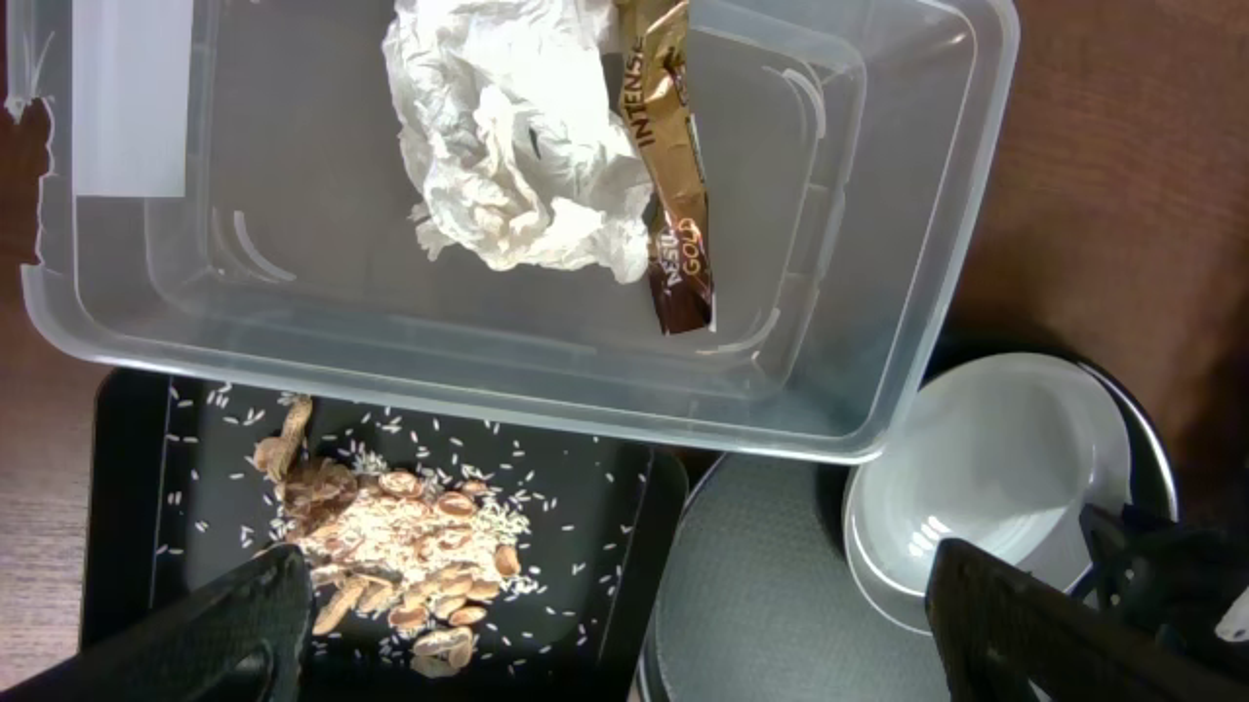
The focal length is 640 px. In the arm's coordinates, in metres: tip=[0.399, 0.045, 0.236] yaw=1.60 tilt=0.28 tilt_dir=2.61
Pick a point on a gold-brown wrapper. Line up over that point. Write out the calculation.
Gold-brown wrapper: pixel (674, 137)
Spot straight below the gripper: (555, 316)
Error right in the image ≈ 0.053 m
Error up in the image ≈ 0.087 m
Image right, in the arm's axes = (cos(yaw), sin(yaw)) = (cos(1.60), sin(1.60)) = (-0.029, 1.000)
Image up, in the arm's axes = (-sin(yaw), cos(yaw)) = (-1.000, -0.029)
Move = error right × image right + error up × image up = 0.053 × (-0.029, 1.000) + 0.087 × (-1.000, -0.029) = (-0.089, 0.050) m
Goal = tip + move = (0.399, 0.045) + (-0.089, 0.050) = (0.310, 0.095) m
Length of the move = √((-0.089)² + 0.050²) = 0.102 m
Lined up already (within 0.02 m)? 0.102 ≥ 0.02, so no
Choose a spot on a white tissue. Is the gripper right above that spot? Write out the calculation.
White tissue: pixel (492, 59)
Spot straight below the gripper: (555, 316)
Error right in the image ≈ -0.026 m
Error up in the image ≈ 0.115 m
Image right, in the arm's axes = (cos(yaw), sin(yaw)) = (cos(1.60), sin(1.60)) = (-0.029, 1.000)
Image up, in the arm's axes = (-sin(yaw), cos(yaw)) = (-1.000, -0.029)
Move = error right × image right + error up × image up = -0.026 × (-0.029, 1.000) + 0.115 × (-1.000, -0.029) = (-0.114, -0.029) m
Goal = tip + move = (0.399, 0.045) + (-0.114, -0.029) = (0.285, 0.016) m
Length of the move = √((-0.114)² + (-0.029)²) = 0.118 m
Lined up (within 0.02 m)? 0.118 ≥ 0.02, so no
